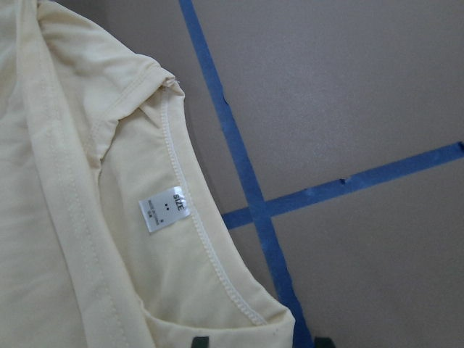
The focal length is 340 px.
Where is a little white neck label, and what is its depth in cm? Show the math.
Pixel: (163, 208)
Endpoints: (144, 217), (185, 200)
Apparent size = √((185 - 144)² + (217 - 200)²) = 44 px
Physical size ≈ 2.6 cm
Depth = focal length · physical size / apparent size = 340 · 2.6 / 44 = 20.1 cm
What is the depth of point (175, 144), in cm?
21.5
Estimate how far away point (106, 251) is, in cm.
18.9
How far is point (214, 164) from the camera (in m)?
0.21
